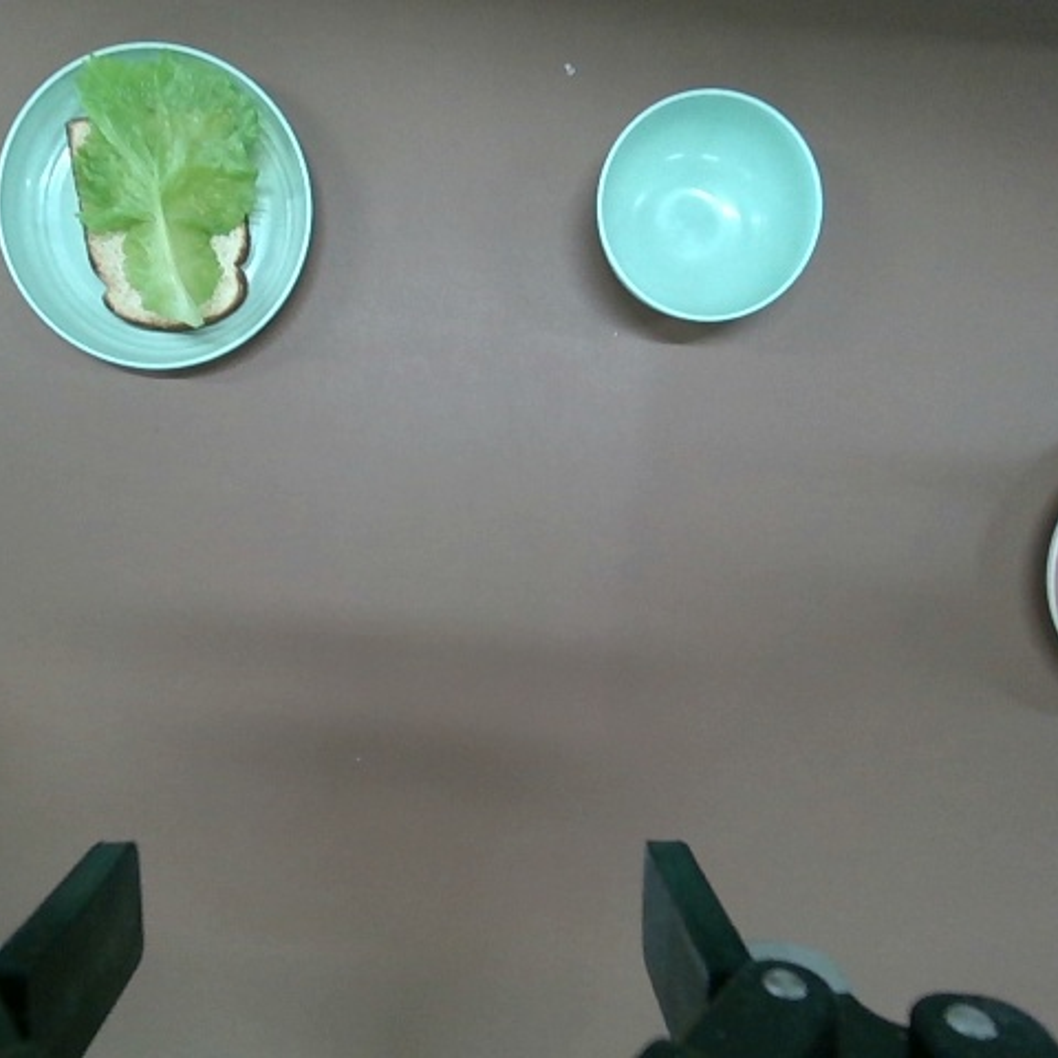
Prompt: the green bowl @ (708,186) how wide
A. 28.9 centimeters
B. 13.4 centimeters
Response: B. 13.4 centimeters

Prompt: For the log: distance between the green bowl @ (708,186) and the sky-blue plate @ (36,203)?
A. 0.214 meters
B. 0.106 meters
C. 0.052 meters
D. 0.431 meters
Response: D. 0.431 meters

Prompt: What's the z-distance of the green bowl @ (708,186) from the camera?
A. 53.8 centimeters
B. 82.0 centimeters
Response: A. 53.8 centimeters

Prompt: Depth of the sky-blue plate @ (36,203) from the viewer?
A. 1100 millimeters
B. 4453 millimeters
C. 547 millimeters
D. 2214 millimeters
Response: C. 547 millimeters

